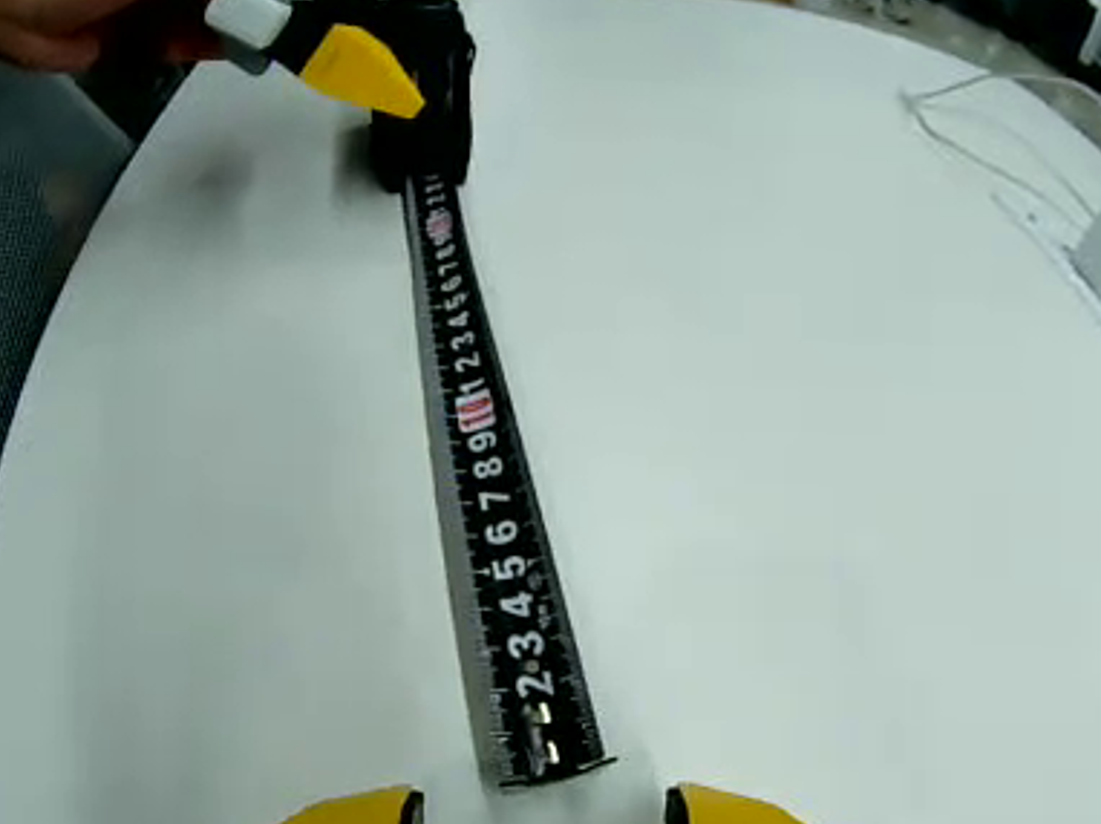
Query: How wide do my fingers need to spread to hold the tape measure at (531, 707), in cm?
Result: Close to 2.7cm.
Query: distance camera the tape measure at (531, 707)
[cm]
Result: Maybe 13.0cm.
